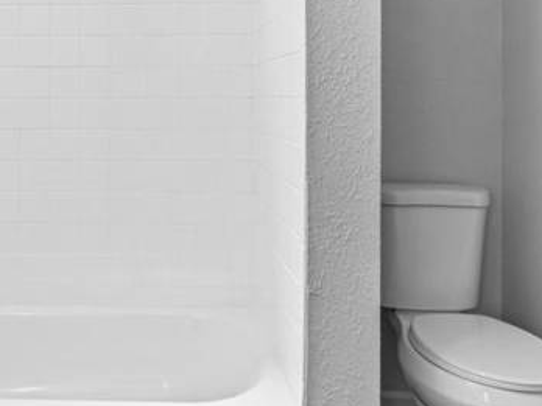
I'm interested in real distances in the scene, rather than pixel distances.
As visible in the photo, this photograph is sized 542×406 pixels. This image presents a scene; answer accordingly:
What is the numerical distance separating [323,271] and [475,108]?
49.3 inches

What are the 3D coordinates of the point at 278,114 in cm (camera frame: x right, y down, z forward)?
(2, -26, 211)

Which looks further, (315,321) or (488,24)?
(488,24)

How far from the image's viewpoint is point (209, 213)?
8.63 feet

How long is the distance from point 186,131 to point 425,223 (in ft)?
2.81

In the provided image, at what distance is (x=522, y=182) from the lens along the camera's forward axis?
2.65 meters

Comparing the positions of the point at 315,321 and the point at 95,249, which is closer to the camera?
the point at 315,321

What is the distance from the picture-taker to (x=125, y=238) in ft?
8.54

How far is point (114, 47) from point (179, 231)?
0.70 meters

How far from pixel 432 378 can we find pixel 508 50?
1.23 meters

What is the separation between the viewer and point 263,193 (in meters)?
2.46

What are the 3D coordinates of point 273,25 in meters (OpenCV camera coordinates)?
(0.01, -0.53, 2.18)

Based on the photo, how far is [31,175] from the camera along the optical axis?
252 cm

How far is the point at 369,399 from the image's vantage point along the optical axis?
1.82 metres

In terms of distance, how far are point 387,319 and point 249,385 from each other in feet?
2.05

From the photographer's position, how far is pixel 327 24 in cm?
172

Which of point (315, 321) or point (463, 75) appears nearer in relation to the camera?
point (315, 321)

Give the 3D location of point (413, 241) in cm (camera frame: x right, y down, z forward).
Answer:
(45, 12, 251)

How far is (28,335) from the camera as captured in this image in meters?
2.48

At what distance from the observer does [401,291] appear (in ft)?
8.32

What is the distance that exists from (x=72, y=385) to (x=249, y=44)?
52.6 inches
